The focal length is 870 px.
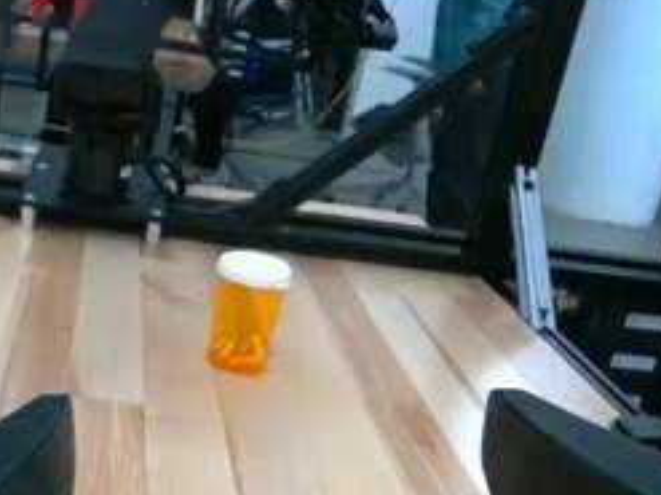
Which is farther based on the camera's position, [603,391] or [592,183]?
[592,183]

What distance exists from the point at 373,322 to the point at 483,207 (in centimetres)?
19.6

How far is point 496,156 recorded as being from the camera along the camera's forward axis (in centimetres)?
78.4

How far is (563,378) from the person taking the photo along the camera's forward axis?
644 mm

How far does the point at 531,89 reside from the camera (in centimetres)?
76.0

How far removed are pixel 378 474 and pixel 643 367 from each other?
490mm

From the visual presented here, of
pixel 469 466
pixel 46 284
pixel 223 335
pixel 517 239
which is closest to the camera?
pixel 469 466

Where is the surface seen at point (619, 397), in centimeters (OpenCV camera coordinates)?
(19.9, 10.6, 63.7)

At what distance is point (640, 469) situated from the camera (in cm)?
8.3

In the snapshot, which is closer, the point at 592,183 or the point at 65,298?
the point at 65,298

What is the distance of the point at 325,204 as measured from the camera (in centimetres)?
85.7

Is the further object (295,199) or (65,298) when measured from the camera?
(295,199)

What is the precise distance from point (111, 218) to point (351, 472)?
0.36 m

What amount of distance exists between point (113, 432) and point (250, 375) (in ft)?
0.38

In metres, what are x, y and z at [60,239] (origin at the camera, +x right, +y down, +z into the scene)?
(-0.222, -0.007, 0.687)

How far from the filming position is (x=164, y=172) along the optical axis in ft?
2.54

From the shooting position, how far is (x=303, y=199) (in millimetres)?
777

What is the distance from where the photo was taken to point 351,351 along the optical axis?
1.996ft

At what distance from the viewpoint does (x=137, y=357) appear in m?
0.53

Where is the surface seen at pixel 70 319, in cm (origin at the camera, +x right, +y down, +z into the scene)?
(-17.2, 4.8, 55.4)

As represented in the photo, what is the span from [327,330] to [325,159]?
193 millimetres

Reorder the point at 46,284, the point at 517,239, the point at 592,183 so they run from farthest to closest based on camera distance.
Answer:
the point at 592,183 > the point at 517,239 > the point at 46,284

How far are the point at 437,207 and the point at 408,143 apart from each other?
0.07 meters
